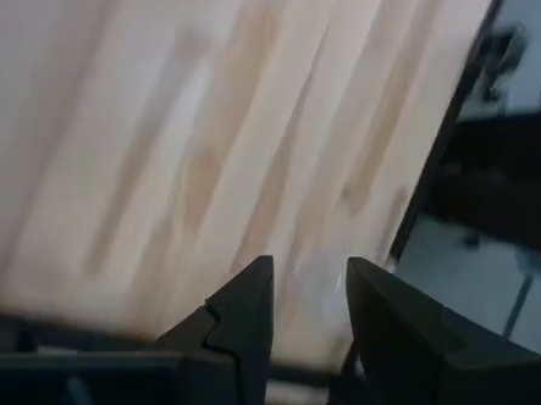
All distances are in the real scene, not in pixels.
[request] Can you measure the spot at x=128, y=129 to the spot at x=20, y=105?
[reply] 8 cm
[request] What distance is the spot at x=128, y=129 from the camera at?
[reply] 34 cm
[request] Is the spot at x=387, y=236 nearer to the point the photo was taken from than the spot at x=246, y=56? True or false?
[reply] false
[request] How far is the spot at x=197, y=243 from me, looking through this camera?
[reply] 38 cm
